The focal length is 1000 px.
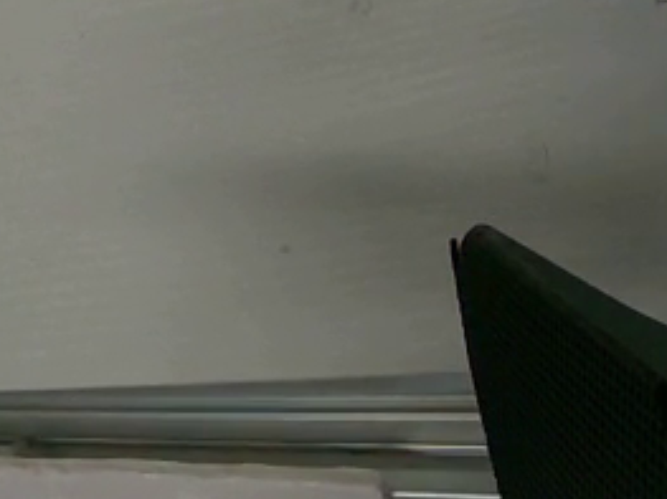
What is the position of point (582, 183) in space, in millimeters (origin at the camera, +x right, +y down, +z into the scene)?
(54, -15, 229)

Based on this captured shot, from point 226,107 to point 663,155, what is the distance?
98 millimetres

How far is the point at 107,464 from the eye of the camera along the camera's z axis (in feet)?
1.001

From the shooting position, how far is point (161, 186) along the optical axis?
0.832 feet

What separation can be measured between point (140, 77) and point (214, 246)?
0.049 metres

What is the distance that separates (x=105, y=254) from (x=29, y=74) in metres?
0.054

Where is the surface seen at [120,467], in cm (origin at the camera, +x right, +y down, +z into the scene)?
(-6.5, 6.6, 30.3)

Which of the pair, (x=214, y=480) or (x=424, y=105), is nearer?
(x=424, y=105)

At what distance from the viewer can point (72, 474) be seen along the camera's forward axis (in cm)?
30.9

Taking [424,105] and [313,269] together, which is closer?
[424,105]

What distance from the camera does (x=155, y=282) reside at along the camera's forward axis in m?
0.270

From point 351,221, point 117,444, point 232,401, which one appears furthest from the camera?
point 117,444

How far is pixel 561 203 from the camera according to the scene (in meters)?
0.233

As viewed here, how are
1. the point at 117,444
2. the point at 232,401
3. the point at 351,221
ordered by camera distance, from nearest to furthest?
1. the point at 351,221
2. the point at 232,401
3. the point at 117,444

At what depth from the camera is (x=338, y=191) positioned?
24.3 centimetres

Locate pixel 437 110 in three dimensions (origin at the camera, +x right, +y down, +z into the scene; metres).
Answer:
(0.023, -0.032, 0.227)

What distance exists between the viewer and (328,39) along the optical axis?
0.735 ft

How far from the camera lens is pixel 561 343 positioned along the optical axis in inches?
4.28

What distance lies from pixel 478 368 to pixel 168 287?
0.142 meters

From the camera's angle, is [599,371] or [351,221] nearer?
[599,371]

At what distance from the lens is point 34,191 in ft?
0.865

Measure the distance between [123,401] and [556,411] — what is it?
0.205 m
